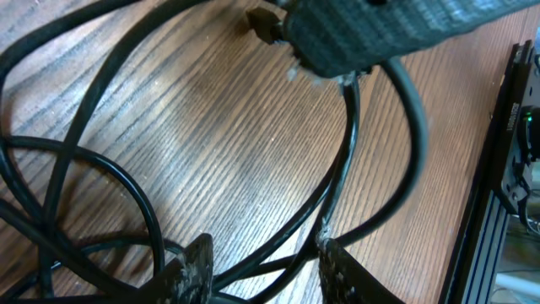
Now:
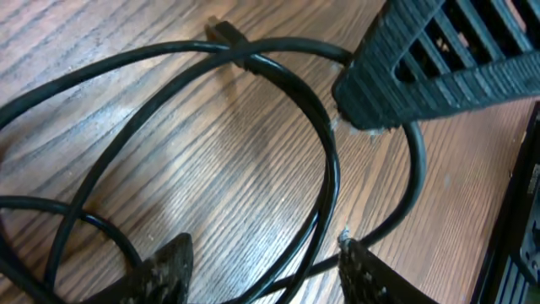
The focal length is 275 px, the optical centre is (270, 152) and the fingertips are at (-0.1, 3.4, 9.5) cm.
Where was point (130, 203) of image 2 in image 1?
[118, 143]
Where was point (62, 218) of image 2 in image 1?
[57, 156]
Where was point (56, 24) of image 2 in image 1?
out of view
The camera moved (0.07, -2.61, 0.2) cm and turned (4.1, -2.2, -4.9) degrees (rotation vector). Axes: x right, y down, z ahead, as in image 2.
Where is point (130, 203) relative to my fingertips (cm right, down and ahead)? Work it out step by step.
Match in image 1: (118, 143)
Lens distortion: small
With the camera's turn undone = (118, 143) rotated by (-4.1, 2.2, 4.9) degrees = (132, 150)
Parallax in y = 150 − 203 = -53 px
Pixels from centre = 150 − 152 = -2 px
Depth = (focal length × move down − pixels from centre × move ahead) / parallax = (275 × (-2.61) − (-2) × 0.2) / (-53) = (-717.75 − (-0.4)) / (-53) = -717.35 / (-53) = 13.5 cm
Right of the camera = (x − centre x) × depth / focal length = (130 − 270) × 13.5 / 275 = -6.9 cm
Down from the camera = (y − centre y) × depth / focal length = (203 − 152) × 13.5 / 275 = 2.5 cm
From the fingertips = (right, down, depth) − fingertips = (-6.9, 2.5, 13.5) − (-0.1, 3.4, 9.5) = (-6.8, -0.9, 4.0) cm
Would the fingertips close on that exact spot? no
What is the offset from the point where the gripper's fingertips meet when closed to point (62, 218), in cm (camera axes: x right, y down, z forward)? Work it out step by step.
Match in image 1: (57, 156)
Lens distortion: small
With the camera's turn undone = (57, 156) rotated by (-4.1, 2.2, 4.9) degrees = (73, 158)
Parallax in y = 158 − 218 = -60 px
Pixels from centre = 158 − 152 = 6 px
Depth = (focal length × move down − pixels from centre × move ahead) / parallax = (275 × (-2.61) − 6 × 0.2) / (-60) = (-717.75 − 1.2) / (-60) = -718.95 / (-60) = 12.0 cm
Right of the camera = (x − centre x) × depth / focal length = (62 − 270) × 12.0 / 275 = -9.1 cm
Down from the camera = (y − centre y) × depth / focal length = (218 − 152) × 12.0 / 275 = 2.9 cm
From the fingertips = (right, down, depth) − fingertips = (-9.1, 2.9, 12.0) − (-0.1, 3.4, 9.5) = (-9.0, -0.5, 2.5) cm
Would the fingertips close on that exact spot? no
